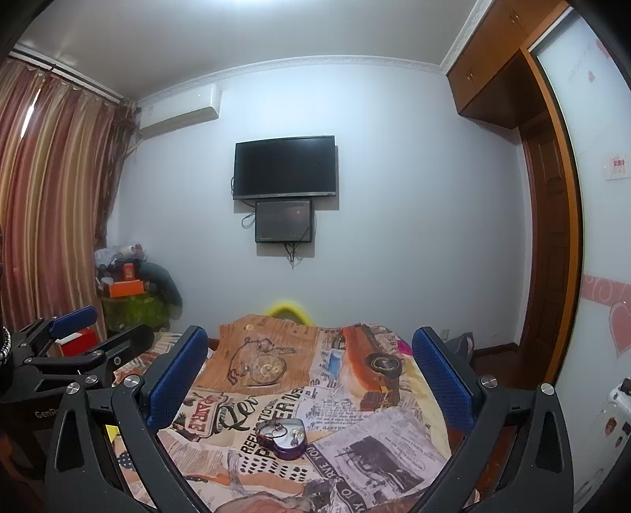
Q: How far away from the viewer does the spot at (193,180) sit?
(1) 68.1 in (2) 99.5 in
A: (1) 68.1 in
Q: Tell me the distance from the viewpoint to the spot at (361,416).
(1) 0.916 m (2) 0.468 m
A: (2) 0.468 m
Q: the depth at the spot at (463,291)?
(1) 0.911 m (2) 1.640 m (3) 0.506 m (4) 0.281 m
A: (2) 1.640 m
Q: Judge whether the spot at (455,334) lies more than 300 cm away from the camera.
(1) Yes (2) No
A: (2) No
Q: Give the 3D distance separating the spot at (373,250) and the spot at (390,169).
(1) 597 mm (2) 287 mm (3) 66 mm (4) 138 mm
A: (1) 597 mm
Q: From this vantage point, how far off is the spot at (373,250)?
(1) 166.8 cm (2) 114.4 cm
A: (1) 166.8 cm
